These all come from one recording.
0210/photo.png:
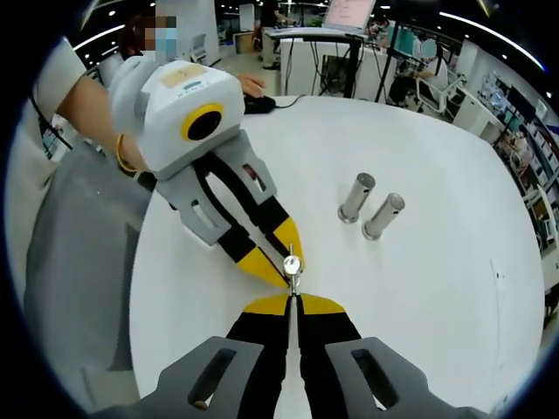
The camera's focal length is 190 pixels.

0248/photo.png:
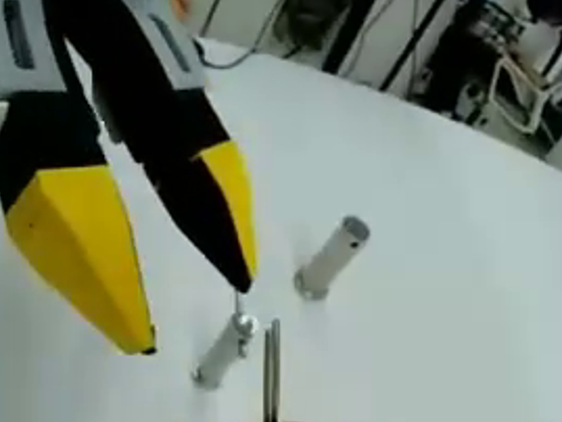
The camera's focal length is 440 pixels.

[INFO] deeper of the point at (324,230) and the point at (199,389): The point at (324,230)
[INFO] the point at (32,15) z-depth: 9.6 cm
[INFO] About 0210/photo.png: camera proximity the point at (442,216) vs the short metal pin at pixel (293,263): The short metal pin at pixel (293,263)
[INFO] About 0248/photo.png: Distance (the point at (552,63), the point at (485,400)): 205.7 cm
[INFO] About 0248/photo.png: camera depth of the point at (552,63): 176.1 cm
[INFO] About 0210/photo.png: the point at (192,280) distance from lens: 17.2 cm
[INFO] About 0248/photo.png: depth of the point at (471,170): 54.1 cm
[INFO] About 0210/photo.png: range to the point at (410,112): 38.6 cm
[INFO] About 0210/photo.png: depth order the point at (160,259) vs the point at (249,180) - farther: The point at (160,259)
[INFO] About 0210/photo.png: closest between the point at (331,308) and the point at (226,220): The point at (331,308)
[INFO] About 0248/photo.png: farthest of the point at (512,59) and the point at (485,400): The point at (512,59)
